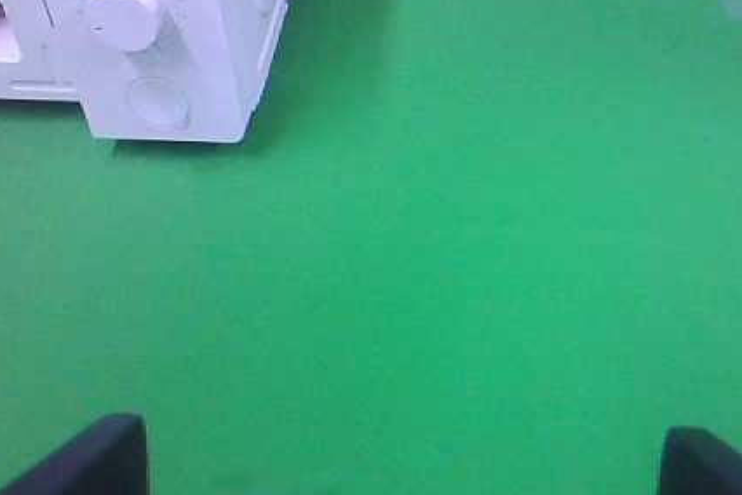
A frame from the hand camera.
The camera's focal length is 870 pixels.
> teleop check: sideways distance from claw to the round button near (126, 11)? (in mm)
136 left
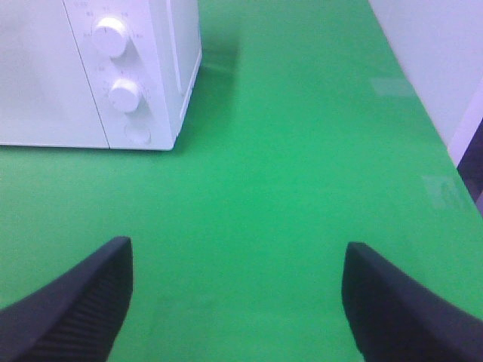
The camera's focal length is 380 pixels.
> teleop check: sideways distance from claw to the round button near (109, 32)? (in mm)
134 left
